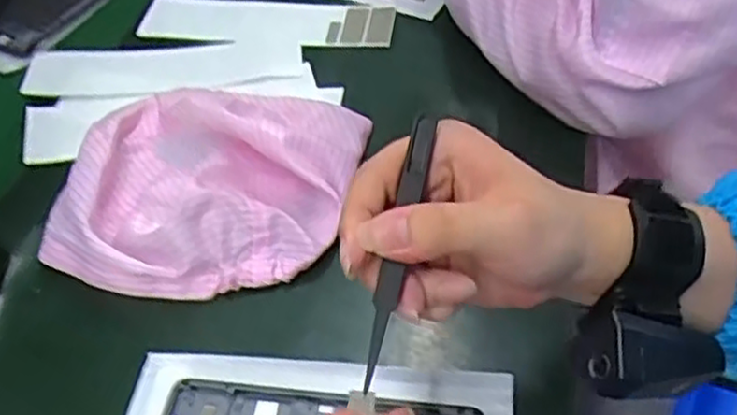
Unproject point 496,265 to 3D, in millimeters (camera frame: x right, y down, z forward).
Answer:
(51, 23, 292)

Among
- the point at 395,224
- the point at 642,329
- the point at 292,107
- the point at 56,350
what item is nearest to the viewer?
the point at 395,224

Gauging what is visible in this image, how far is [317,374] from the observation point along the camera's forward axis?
39.7 cm

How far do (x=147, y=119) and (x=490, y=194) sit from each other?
1.122ft

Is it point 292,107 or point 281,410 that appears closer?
point 281,410

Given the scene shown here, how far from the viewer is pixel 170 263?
437 mm

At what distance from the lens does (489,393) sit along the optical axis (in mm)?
385

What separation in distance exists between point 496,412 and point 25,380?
26.1 cm

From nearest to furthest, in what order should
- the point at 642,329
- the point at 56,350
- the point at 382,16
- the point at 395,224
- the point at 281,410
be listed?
the point at 395,224 → the point at 642,329 → the point at 281,410 → the point at 56,350 → the point at 382,16

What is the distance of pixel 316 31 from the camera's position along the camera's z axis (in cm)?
64.1

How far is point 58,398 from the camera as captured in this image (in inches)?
15.92

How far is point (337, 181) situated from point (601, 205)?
0.607ft

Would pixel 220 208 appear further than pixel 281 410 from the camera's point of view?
Yes

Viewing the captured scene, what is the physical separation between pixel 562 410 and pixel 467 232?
155 millimetres

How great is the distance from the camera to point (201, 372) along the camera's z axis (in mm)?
405

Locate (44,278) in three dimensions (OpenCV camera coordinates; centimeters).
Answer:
(-20.4, 4.4, 46.1)

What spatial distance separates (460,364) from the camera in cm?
40.4

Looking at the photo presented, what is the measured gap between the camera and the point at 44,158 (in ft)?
1.730

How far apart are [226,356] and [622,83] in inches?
11.23

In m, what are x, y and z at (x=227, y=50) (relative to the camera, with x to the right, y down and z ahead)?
(-0.120, -0.134, 0.624)

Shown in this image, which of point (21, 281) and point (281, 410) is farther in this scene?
point (21, 281)

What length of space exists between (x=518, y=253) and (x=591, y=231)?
0.045 m

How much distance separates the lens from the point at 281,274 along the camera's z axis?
44.6cm
